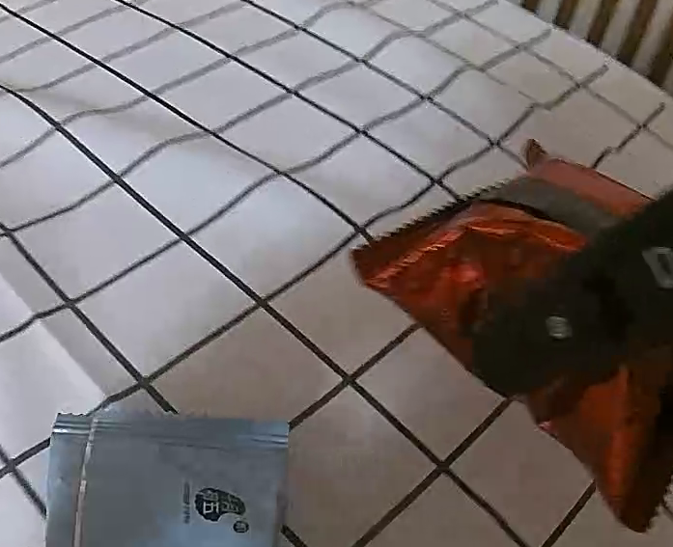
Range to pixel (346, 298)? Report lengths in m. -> ~0.234 meters
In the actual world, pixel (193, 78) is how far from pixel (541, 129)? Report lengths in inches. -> ~6.2 inches
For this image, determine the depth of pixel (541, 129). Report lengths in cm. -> ~31.9 centimeters
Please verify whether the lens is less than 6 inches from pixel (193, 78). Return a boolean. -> false
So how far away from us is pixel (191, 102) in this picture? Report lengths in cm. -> ~29.5 centimeters
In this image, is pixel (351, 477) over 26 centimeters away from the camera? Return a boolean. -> false
